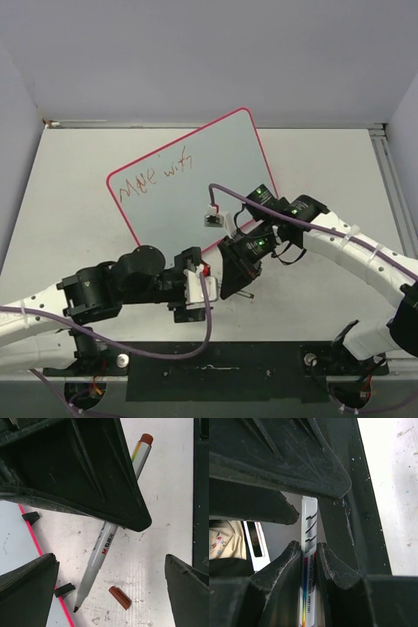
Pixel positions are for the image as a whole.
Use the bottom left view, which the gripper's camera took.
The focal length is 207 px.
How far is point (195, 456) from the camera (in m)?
0.34
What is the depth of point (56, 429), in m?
0.10
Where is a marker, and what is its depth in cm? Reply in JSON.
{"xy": [106, 544], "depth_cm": 14.6}
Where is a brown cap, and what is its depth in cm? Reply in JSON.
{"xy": [119, 597], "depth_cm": 32.5}
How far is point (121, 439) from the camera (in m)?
0.11
